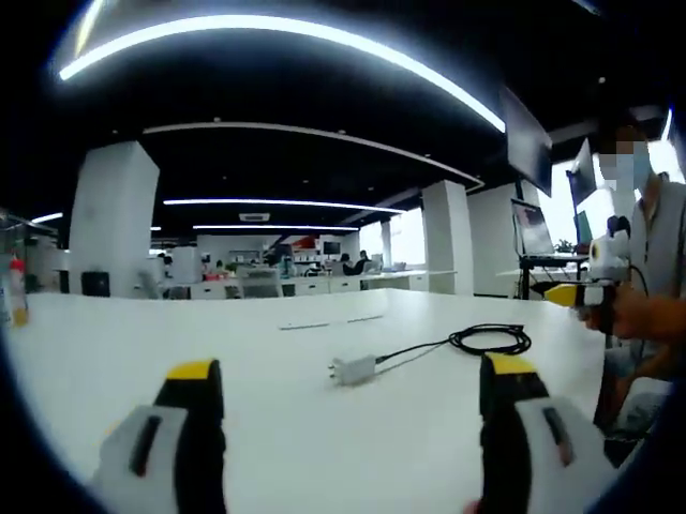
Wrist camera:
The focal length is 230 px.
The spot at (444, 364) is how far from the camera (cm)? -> 27.5 centimetres.
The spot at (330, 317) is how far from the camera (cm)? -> 64.4 centimetres.
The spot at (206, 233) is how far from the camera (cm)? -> 525.3 centimetres.
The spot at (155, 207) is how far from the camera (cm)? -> 360.2 centimetres.
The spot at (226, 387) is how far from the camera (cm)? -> 21.8 centimetres.
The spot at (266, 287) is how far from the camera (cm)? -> 206.6 centimetres.
